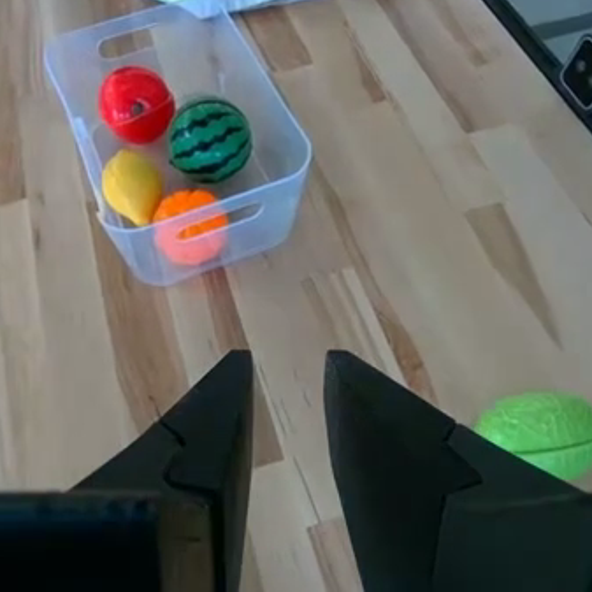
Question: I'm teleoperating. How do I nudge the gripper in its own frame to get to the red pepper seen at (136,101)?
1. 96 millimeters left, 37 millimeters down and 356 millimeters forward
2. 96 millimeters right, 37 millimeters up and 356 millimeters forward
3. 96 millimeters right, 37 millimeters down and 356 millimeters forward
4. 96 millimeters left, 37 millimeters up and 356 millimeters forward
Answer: 4

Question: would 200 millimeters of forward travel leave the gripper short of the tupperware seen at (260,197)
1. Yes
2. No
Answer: 1

